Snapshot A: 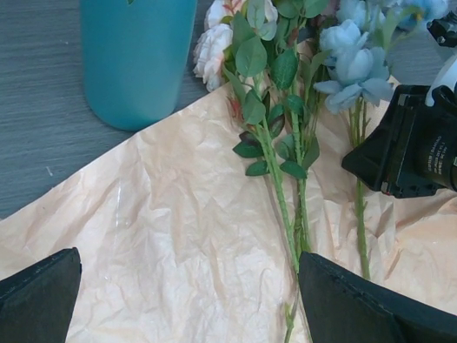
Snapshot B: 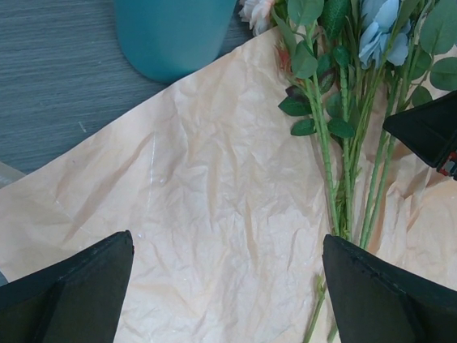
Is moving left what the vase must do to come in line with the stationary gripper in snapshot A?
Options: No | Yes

No

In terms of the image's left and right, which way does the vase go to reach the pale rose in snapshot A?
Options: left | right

right

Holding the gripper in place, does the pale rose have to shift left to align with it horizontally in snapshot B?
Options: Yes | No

Yes

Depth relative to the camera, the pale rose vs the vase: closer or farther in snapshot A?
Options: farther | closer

farther

